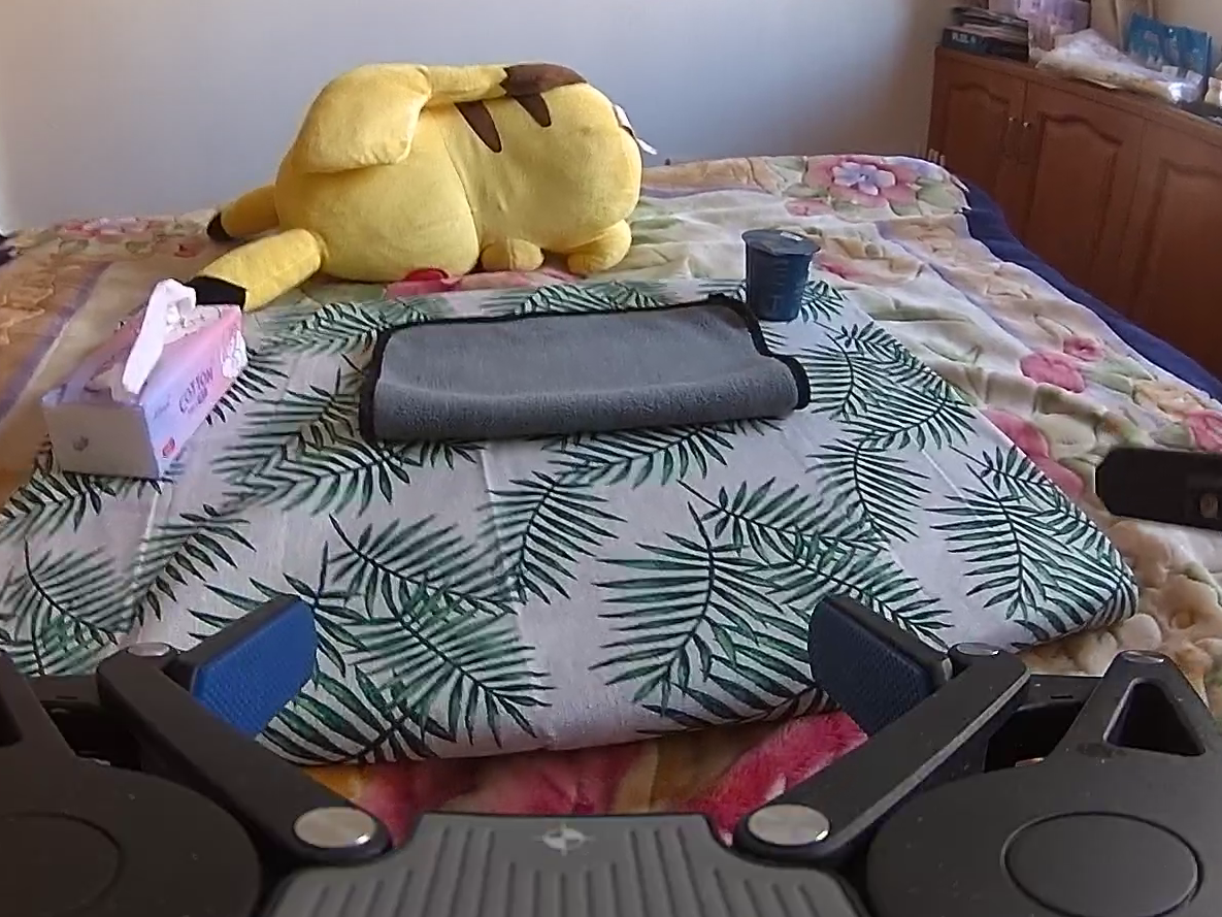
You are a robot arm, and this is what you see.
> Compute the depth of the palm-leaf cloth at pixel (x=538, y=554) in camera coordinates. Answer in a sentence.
Measured from the camera, the palm-leaf cloth at pixel (x=538, y=554) is 38.0 cm away.
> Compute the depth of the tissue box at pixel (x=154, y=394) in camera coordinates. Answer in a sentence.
Measured from the camera, the tissue box at pixel (x=154, y=394) is 41.3 cm away.
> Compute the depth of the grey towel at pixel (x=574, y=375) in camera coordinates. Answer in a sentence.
Measured from the camera, the grey towel at pixel (x=574, y=375) is 52.0 cm away.
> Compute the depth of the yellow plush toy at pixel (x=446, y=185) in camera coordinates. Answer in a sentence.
Measured from the camera, the yellow plush toy at pixel (x=446, y=185) is 71.9 cm away.
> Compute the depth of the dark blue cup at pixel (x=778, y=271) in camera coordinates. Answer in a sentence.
Measured from the camera, the dark blue cup at pixel (x=778, y=271) is 61.1 cm away.
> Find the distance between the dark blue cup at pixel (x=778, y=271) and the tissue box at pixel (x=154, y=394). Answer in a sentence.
The distance separating the dark blue cup at pixel (x=778, y=271) and the tissue box at pixel (x=154, y=394) is roughly 47.8 cm.
